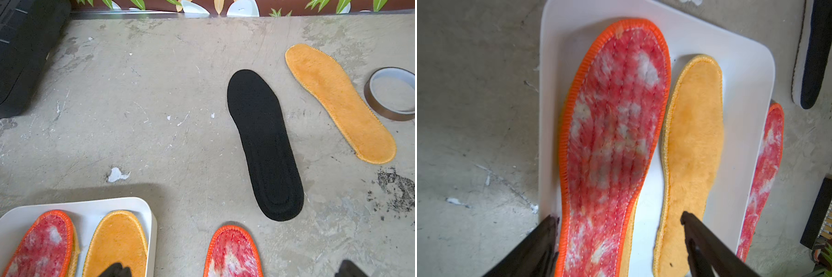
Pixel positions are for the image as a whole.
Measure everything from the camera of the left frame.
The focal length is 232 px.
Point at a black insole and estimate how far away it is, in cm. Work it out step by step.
Pixel: (266, 147)
Endpoints: (243, 70), (287, 220)
Apparent span = √((287 − 243)² + (220 − 70)²) = 156 px
Physical span ≈ 23.7 cm
Depth = focal length × physical span / apparent span = 232 × 23.7 / 156 = 35.2 cm
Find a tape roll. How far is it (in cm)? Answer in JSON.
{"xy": [396, 94], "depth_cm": 36.7}
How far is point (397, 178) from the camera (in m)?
0.311
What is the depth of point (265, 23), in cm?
46.2
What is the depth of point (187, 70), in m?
0.415
